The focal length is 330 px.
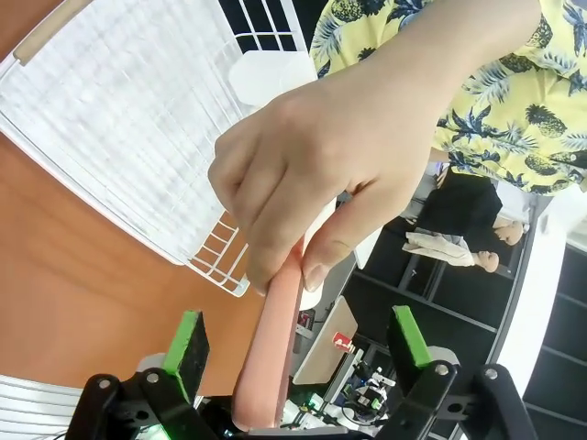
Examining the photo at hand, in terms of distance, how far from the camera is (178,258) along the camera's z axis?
517mm

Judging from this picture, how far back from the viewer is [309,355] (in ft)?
6.214

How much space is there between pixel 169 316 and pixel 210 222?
18.9 cm

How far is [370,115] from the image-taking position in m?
0.170

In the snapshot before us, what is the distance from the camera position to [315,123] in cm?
16.5

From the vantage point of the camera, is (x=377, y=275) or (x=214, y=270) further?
(x=377, y=275)

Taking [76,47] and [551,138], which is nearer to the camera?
[76,47]

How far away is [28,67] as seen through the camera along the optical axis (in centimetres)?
22.5

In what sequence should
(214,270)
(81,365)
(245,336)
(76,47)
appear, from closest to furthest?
1. (76,47)
2. (81,365)
3. (214,270)
4. (245,336)

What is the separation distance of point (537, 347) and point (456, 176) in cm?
361.8

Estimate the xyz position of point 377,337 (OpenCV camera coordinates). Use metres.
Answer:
(1.179, 1.567, 4.353)

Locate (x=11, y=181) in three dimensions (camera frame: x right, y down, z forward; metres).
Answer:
(-0.294, -0.045, 0.256)

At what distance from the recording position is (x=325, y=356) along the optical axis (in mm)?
2234

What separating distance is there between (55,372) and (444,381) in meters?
0.502

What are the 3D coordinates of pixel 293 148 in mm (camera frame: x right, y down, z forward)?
(0, -40, 171)

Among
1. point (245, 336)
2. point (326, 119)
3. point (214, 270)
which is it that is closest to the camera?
point (326, 119)

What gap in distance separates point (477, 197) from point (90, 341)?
2038 mm

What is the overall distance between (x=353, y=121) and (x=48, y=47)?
1.029 ft

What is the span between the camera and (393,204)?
186 millimetres

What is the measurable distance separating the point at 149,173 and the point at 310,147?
1.079 feet

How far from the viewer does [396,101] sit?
17.4 cm

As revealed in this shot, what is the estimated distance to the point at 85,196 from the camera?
1.115 feet
